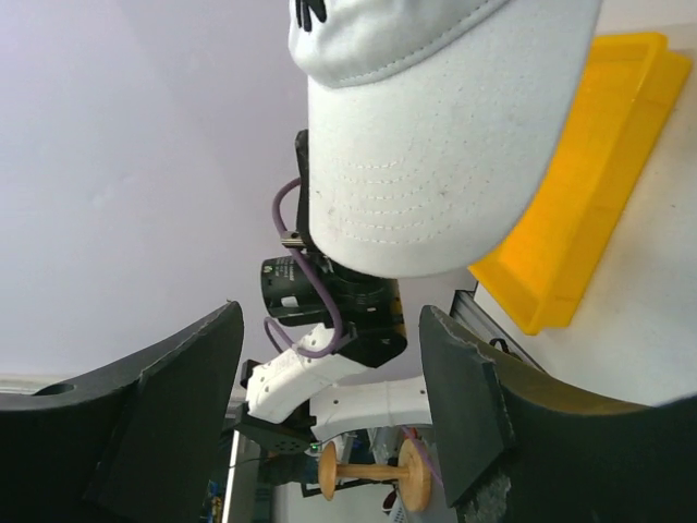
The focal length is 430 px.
camera depth of pixel column 303, row 502: 258.3 centimeters.
direct distance pixel column 456, row 501–pixel column 303, row 502: 285.3 centimeters.
camera-nearest of pixel column 537, row 73 and pixel column 354, row 132: Pixel column 537, row 73.
